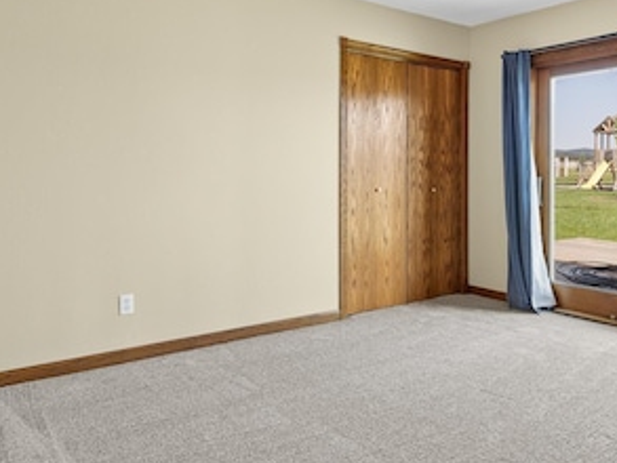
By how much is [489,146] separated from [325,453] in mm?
3458

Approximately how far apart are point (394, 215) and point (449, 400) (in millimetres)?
2271

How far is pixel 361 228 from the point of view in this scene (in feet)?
16.0

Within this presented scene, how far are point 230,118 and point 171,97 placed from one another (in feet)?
1.34

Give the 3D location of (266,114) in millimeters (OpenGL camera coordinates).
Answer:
(-266, 862, -4382)

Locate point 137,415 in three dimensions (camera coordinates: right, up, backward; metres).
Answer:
(-0.76, -0.86, -3.15)

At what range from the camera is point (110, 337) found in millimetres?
3976

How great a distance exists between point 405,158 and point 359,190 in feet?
1.82

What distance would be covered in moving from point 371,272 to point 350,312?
0.37 m

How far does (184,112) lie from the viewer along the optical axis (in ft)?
13.4

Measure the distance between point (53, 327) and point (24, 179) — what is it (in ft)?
2.78

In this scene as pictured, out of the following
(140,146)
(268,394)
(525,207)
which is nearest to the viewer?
(268,394)

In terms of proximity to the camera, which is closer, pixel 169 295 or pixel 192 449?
pixel 192 449

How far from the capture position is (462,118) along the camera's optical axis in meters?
5.32

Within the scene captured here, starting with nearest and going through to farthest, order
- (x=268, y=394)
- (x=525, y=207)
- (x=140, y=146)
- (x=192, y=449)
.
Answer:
1. (x=192, y=449)
2. (x=268, y=394)
3. (x=140, y=146)
4. (x=525, y=207)

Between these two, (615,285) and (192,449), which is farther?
(615,285)

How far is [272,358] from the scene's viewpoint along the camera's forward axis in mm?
3898

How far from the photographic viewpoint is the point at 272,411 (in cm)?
307

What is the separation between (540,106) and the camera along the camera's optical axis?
469cm

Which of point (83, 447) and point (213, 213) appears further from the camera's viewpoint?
point (213, 213)

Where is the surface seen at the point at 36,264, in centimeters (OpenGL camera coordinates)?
(-144, -16, -374)

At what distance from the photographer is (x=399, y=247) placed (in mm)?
5091

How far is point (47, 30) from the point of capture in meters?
3.65
